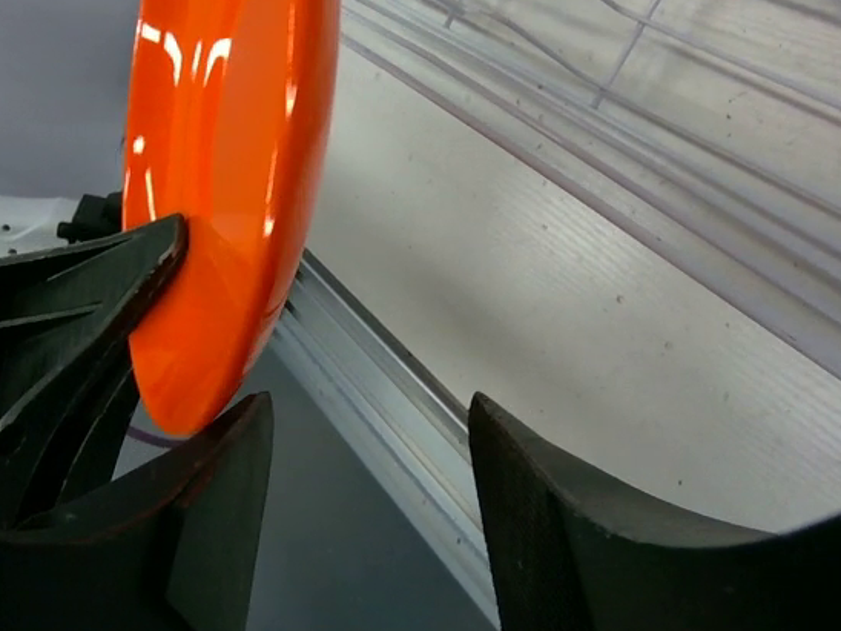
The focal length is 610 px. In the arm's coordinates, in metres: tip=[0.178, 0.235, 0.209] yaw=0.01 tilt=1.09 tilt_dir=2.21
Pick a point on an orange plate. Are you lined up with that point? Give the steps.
Orange plate: at (235, 34)
Where the gripper would land, going straight down: (688, 323)
Gap right in the image ≈ -0.035 m
Gap up in the image ≈ 0.088 m
Image right, in the arm's axes = (cos(yaw), sin(yaw)) = (cos(0.01), sin(0.01)) = (1.000, 0.010)
Image up, in the arm's axes = (-sin(yaw), cos(yaw)) = (-0.010, 1.000)
Move = gap right × image right + gap up × image up = -0.035 × (1.000, 0.010) + 0.088 × (-0.010, 1.000) = (-0.036, 0.088) m
Goal = tip + move = (0.178, 0.235) + (-0.036, 0.088) = (0.142, 0.323) m
Length of the move = √((-0.036)² + 0.088²) = 0.095 m
Lined up (within 0.02 m)? 0.095 ≥ 0.02, so no
